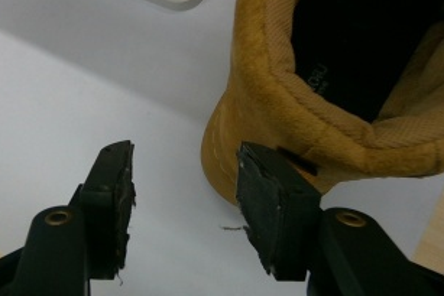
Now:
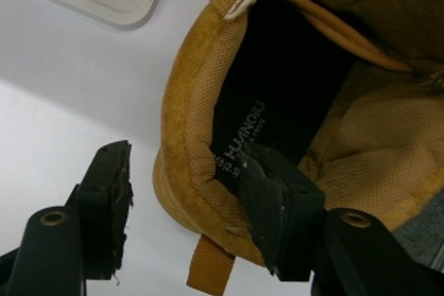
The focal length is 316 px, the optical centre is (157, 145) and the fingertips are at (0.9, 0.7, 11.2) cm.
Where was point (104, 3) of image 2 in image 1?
out of view
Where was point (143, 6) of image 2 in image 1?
out of view
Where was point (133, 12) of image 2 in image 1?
out of view
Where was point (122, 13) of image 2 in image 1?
out of view
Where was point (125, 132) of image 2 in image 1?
[172, 108]
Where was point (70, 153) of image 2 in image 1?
[114, 128]
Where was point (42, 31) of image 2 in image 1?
[98, 11]
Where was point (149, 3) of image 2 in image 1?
out of view
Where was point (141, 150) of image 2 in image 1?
[186, 127]
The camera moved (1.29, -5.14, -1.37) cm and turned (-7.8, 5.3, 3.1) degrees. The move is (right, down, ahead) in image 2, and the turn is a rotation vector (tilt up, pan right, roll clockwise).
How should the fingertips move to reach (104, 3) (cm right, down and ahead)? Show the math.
Same point in image 1: out of view, so can't triangulate
Depth by eye: about 24.2 cm
Right of the camera = (x - centre x) * depth / focal length = (104 - 157) * 24.2 / 316 = -4.1 cm
Down from the camera = (y - centre y) * depth / focal length = (3 - 145) * 24.2 / 316 = -10.9 cm
Offset = (right, down, depth) - fingertips = (-4.1, -10.9, 24.2) - (0.9, 0.7, 11.2) = (-5.0, -11.6, 13.0) cm
If I closed now, would that point be between the fingertips? no
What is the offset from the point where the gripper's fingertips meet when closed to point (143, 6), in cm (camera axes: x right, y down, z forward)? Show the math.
Same point in image 1: out of view, so can't triangulate
Depth by eye: about 23.9 cm
Right of the camera = (x - centre x) * depth / focal length = (143 - 157) * 23.9 / 316 = -1.1 cm
Down from the camera = (y - centre y) * depth / focal length = (6 - 145) * 23.9 / 316 = -10.5 cm
Offset = (right, down, depth) - fingertips = (-1.1, -10.5, 23.9) - (0.9, 0.7, 11.2) = (-2.0, -11.2, 12.7) cm
If I closed now, would that point be between the fingertips? no
